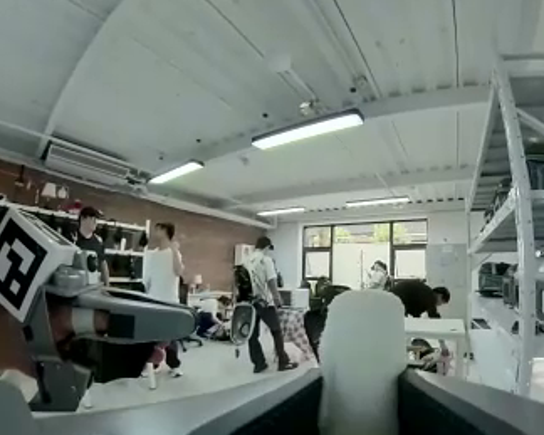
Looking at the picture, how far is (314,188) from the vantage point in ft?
15.212

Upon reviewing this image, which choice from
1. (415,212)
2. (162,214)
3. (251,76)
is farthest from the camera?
(162,214)

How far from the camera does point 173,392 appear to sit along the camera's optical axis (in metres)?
2.328

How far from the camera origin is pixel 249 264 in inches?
113.74

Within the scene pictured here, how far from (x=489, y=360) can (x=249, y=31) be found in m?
2.850

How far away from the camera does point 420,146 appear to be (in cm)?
290.0

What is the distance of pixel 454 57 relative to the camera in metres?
1.475

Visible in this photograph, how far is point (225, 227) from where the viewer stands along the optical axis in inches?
235.93

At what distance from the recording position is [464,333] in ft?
4.589

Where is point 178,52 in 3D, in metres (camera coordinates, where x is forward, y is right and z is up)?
(2.037, -0.848, 1.339)

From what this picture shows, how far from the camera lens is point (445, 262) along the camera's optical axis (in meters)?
4.207

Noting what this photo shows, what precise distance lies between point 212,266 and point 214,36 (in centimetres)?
463.3

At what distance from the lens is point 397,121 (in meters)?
2.497

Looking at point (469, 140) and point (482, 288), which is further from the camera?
point (469, 140)

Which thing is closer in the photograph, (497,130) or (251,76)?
(497,130)

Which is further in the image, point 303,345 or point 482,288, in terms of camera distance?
point 303,345

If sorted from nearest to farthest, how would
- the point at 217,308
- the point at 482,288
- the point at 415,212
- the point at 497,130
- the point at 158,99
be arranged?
the point at 497,130
the point at 482,288
the point at 158,99
the point at 415,212
the point at 217,308

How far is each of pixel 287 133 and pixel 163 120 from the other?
1.635 meters

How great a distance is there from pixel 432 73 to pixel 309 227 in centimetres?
354.8

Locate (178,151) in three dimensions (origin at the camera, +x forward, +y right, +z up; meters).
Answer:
(3.935, -1.404, 0.961)

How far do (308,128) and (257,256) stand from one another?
1483 mm

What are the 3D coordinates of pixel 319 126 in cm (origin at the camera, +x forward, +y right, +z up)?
(223.9, 39.4, 82.4)

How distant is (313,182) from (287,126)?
7.798ft
